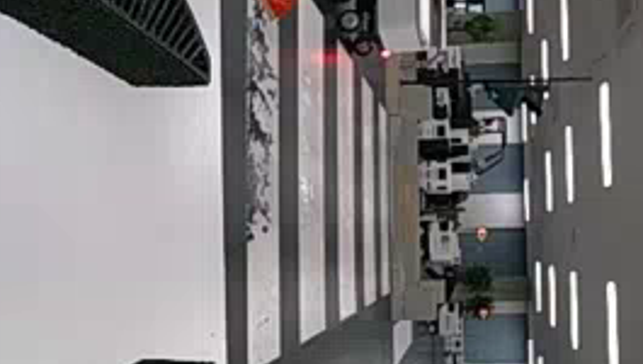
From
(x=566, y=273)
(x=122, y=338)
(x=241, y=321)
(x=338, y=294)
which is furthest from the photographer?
(x=566, y=273)

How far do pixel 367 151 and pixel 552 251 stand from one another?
622.8 cm

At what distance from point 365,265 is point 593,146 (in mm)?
3745

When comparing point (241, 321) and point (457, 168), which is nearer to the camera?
point (241, 321)

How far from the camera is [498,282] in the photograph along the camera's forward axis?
41.425ft

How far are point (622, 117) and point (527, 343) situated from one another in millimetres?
8633

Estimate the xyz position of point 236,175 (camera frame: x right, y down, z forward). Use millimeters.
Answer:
(-367, -23, 2457)

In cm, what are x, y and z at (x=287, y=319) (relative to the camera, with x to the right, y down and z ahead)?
(-18.2, 76.8, 296.3)

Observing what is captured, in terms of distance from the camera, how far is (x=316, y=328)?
11.408 feet

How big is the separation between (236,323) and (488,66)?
11745mm

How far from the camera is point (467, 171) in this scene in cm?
973.5

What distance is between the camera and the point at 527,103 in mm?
6266

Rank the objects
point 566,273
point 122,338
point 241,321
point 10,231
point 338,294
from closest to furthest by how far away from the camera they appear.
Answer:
point 10,231, point 122,338, point 241,321, point 338,294, point 566,273

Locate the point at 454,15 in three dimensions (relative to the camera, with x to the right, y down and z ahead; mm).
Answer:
(3320, -4116, 12984)

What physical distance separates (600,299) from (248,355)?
5.434 m

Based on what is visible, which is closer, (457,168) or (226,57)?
(226,57)

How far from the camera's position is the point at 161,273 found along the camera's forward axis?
0.525 m

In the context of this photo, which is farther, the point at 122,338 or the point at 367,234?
the point at 367,234

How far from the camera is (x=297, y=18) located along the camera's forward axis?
11.054 feet

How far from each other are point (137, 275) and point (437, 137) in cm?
888.9

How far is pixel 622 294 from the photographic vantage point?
5257mm

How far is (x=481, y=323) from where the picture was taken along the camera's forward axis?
1271.8cm

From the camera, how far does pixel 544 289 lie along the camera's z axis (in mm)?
10730
